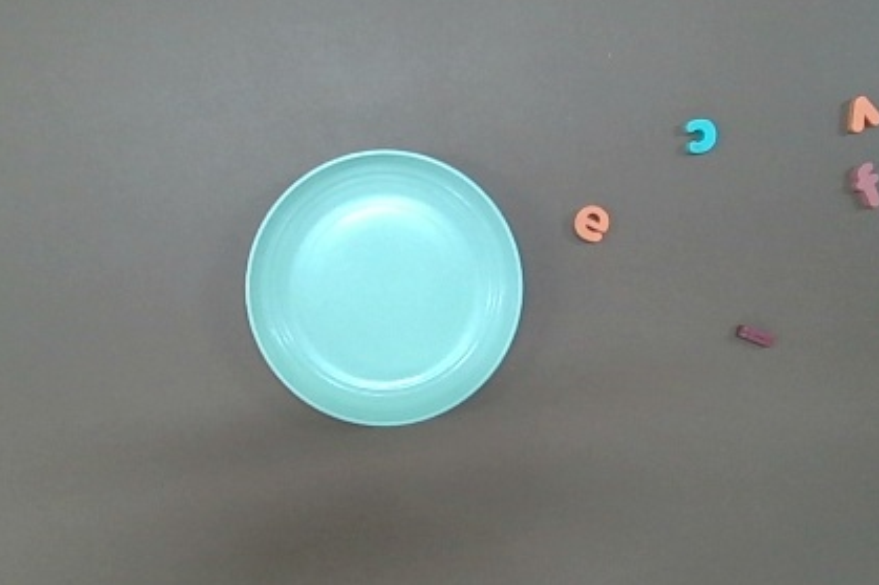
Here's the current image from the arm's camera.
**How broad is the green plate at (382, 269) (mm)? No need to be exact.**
197 mm

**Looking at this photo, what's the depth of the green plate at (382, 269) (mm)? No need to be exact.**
597 mm

